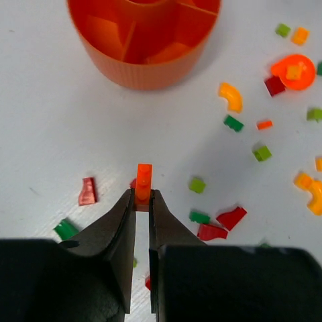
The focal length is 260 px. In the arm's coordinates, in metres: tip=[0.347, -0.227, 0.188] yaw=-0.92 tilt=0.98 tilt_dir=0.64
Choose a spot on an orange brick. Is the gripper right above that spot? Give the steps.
Orange brick: pixel (144, 176)
Where the gripper would land: (146, 190)
Offset right in the picture: about 0.001 m
Offset up in the picture: about 0.009 m
Picture right, in the arm's axes = (cos(yaw), sin(yaw)) = (cos(-0.92), sin(-0.92)) = (0.606, -0.796)
Picture up, in the arm's axes = (-sin(yaw), cos(yaw)) = (0.796, 0.606)
Move = offset right * picture right + offset up * picture up = 0.001 * (0.606, -0.796) + 0.009 * (0.796, 0.606) = (0.008, 0.005) m
New position = tip + move = (0.347, -0.227) + (0.008, 0.005) = (0.355, -0.222) m
Length of the move = sqrt(0.008^2 + 0.005^2) = 0.009 m
Lined up (within 0.02 m)? 0.009 < 0.02, so yes
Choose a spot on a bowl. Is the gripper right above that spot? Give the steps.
Bowl: pixel (141, 70)
Where the gripper would land: (146, 190)
Offset right in the picture: about -0.006 m
Offset up in the picture: about 0.115 m
Picture right, in the arm's axes = (cos(yaw), sin(yaw)) = (cos(-0.92), sin(-0.92)) = (0.606, -0.796)
Picture up, in the arm's axes = (-sin(yaw), cos(yaw)) = (0.796, 0.606)
Move = offset right * picture right + offset up * picture up = -0.006 * (0.606, -0.796) + 0.115 * (0.796, 0.606) = (0.088, 0.074) m
New position = tip + move = (0.347, -0.227) + (0.088, 0.074) = (0.435, -0.153) m
Length of the move = sqrt(0.088^2 + 0.074^2) = 0.115 m
Lined up (within 0.02 m)? 0.115 >= 0.02, so no
